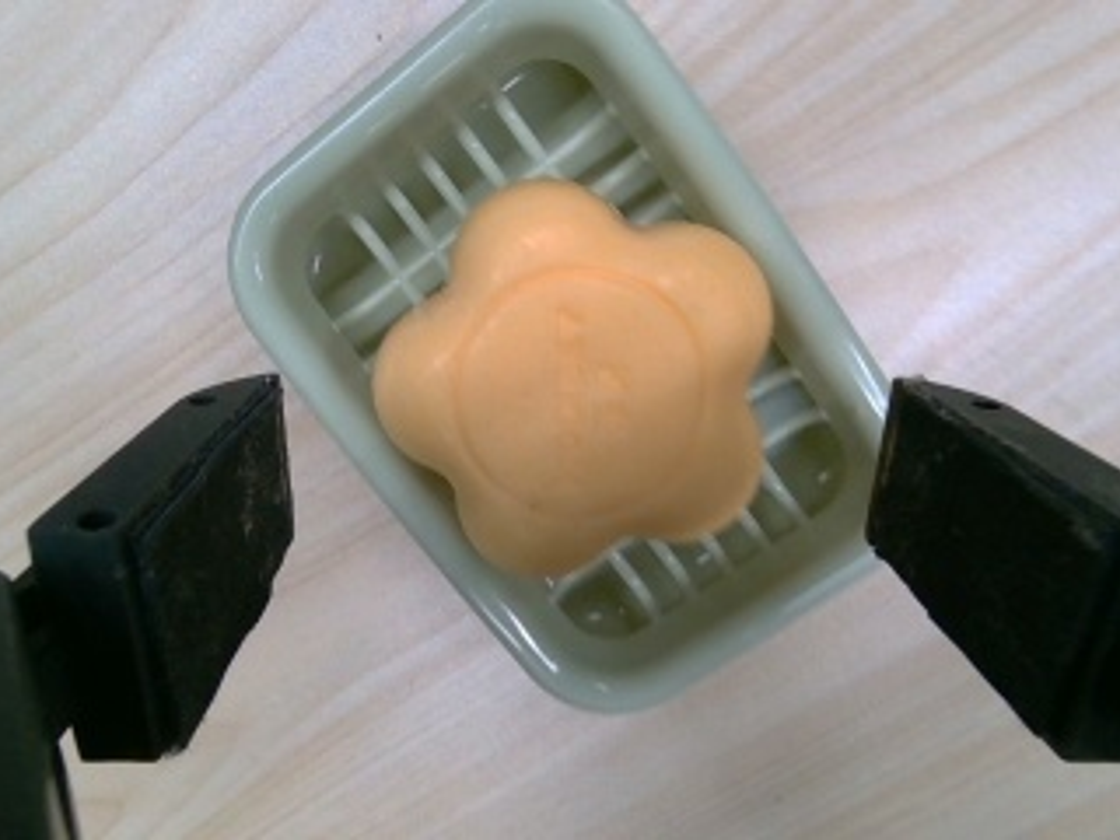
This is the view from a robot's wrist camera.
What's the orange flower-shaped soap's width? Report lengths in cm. 5.8 centimeters
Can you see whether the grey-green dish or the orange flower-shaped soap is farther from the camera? The grey-green dish
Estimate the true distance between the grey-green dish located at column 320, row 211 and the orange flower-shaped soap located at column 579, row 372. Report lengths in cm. 5.8 centimeters
